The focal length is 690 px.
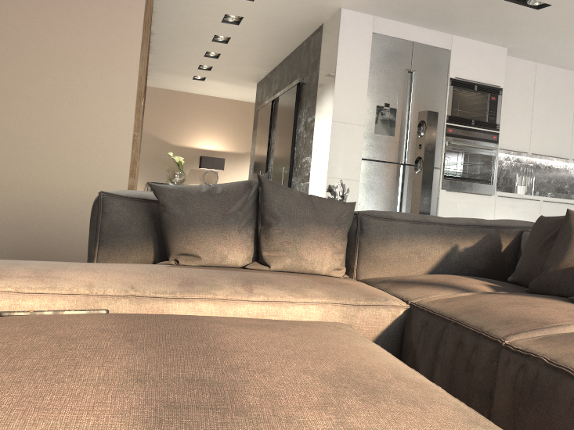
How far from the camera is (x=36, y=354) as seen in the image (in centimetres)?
110

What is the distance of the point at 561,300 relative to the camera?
6.90 ft

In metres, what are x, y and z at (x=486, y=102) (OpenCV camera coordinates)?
(2.02, -1.15, 6.78)

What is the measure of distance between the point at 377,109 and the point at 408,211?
101cm

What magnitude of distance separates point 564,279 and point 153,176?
416 inches

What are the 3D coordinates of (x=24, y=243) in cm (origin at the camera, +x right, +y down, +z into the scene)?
(-176, 19, 507)

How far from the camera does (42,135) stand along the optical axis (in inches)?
199

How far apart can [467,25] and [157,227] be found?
4.38m

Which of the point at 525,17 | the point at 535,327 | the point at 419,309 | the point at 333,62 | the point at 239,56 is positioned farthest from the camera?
the point at 239,56

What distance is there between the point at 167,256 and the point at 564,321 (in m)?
1.62

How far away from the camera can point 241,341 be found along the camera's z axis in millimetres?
1258

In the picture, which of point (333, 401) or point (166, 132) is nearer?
point (333, 401)

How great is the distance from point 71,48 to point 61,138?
0.63 meters

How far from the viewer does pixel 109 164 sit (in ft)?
16.9

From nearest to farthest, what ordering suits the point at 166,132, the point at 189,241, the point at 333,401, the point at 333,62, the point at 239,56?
the point at 333,401 < the point at 189,241 < the point at 333,62 < the point at 239,56 < the point at 166,132

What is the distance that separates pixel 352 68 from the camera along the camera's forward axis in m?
6.23

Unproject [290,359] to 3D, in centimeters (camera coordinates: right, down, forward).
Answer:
(1, 24, 117)

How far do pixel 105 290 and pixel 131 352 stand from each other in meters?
1.10

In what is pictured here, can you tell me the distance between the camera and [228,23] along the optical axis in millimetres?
7257

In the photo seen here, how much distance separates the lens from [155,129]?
12.3 m

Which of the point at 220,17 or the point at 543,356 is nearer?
the point at 543,356

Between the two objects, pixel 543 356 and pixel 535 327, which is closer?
pixel 543 356

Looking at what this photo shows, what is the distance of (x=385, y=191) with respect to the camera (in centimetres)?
640
